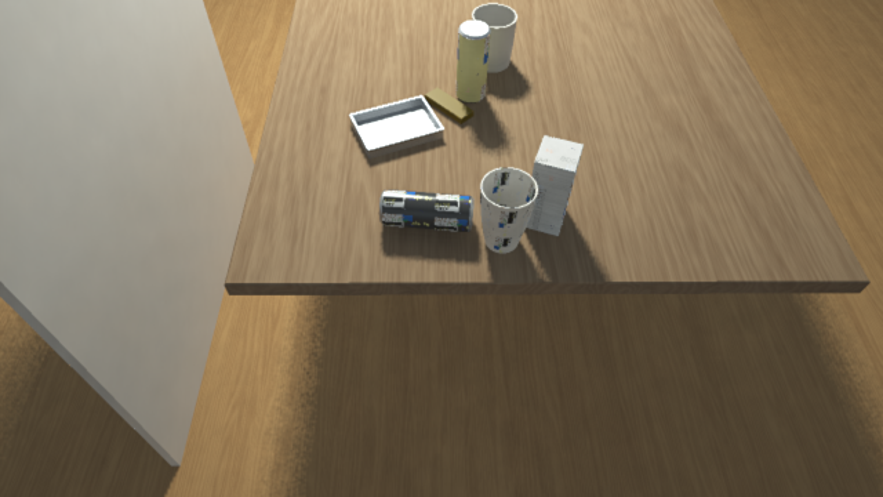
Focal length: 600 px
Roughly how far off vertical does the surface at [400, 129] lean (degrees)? 90
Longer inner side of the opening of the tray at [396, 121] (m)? 0.128
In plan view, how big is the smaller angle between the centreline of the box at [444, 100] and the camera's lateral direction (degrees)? 45
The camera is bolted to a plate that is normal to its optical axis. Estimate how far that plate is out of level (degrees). 38
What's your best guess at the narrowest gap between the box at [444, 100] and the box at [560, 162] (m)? 0.204
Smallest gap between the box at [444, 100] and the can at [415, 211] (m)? 0.200
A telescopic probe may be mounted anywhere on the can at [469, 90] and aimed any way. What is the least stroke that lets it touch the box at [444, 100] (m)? 0.012
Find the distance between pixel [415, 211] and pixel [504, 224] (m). 0.132
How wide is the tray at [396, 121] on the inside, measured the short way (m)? 0.090
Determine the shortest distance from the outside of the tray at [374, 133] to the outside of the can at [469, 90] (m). 0.064
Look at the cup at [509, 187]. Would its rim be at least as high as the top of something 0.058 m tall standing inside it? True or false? true
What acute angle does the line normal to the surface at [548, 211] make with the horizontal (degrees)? 0
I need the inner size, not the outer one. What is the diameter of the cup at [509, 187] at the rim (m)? 0.072
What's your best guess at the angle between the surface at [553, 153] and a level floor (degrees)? 0
